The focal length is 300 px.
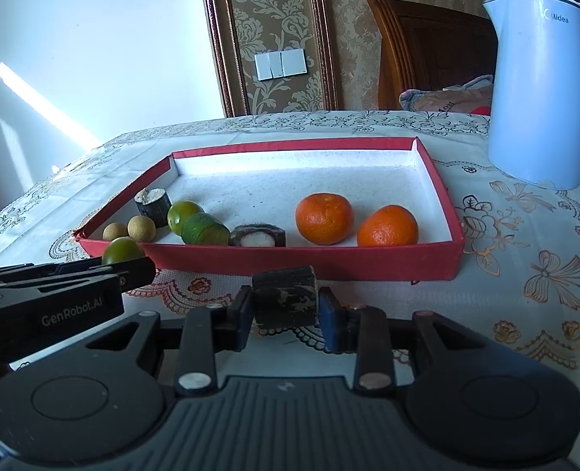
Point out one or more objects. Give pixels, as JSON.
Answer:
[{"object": "pale blue electric kettle", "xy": [542, 85]}]

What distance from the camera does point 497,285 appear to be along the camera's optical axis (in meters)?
0.174

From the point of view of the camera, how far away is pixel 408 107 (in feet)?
3.332

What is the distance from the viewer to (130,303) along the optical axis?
0.209m

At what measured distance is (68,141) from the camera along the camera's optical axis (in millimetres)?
797

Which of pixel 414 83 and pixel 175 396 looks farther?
pixel 414 83

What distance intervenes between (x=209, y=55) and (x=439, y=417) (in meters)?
1.023

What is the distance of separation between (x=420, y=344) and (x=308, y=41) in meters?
1.074

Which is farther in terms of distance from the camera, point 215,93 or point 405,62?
point 405,62

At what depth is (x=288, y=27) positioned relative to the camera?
0.850 metres

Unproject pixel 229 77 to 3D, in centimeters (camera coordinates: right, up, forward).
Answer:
(-18.8, 49.0, 85.4)

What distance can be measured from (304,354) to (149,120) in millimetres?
964

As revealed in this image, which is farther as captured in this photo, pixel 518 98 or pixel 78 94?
pixel 78 94

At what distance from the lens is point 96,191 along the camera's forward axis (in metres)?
0.417

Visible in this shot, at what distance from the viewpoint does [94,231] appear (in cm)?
26.5

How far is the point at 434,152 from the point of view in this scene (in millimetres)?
364

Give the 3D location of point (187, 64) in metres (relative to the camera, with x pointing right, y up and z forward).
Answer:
(-0.322, 0.535, 0.824)

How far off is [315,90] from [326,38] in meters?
0.201
